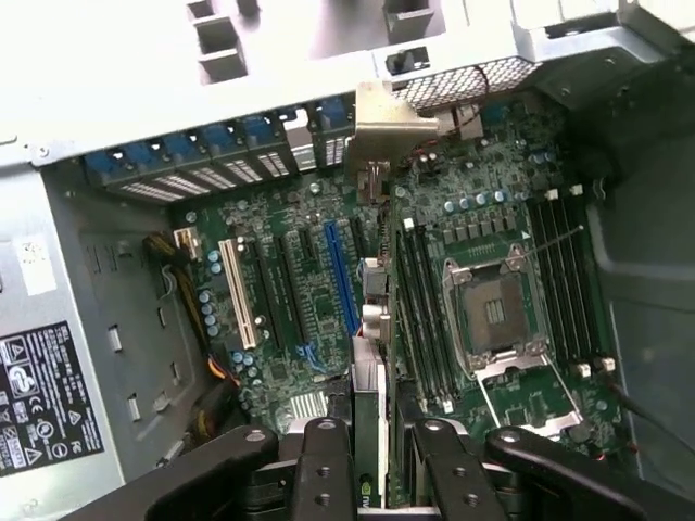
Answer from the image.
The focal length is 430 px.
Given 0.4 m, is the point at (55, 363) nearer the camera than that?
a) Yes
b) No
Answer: a
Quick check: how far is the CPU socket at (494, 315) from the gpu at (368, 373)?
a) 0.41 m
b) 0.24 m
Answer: b
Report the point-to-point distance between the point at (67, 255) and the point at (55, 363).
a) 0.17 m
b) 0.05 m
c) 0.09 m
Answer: b
